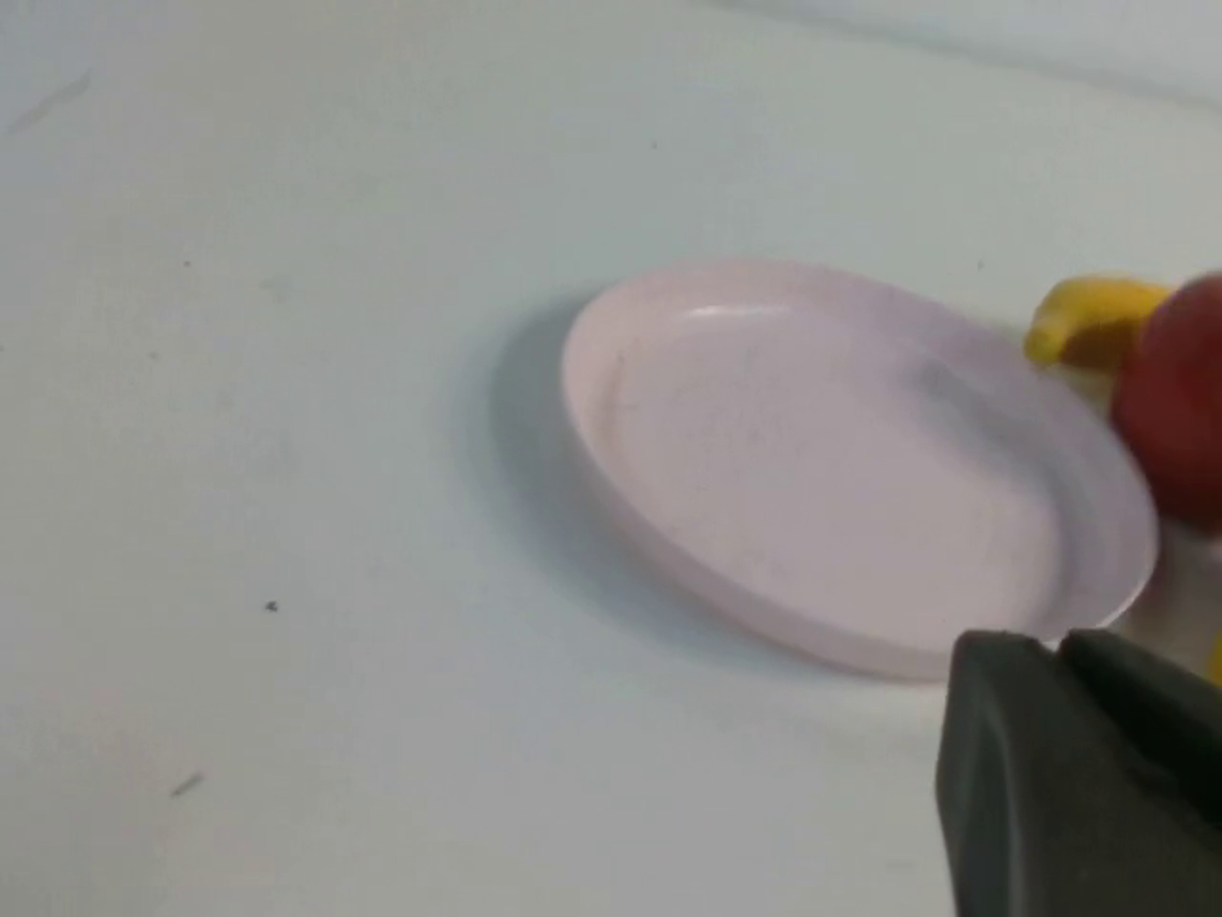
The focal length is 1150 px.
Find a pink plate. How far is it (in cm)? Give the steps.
Location: (850, 469)
Edge pixels: (566, 346), (1138, 594)
Apparent span = √((1138 − 566)² + (594 − 346)²) = 623 px
Actual span ≈ 18.2 cm
Depth = focal length × actual span ÷ apparent span = 1150 × 18.2 ÷ 623 = 33.6 cm
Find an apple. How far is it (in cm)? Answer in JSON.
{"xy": [1175, 400], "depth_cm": 36.0}
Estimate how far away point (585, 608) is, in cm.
30.1
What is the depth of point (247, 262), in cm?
39.6
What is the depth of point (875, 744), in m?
0.286
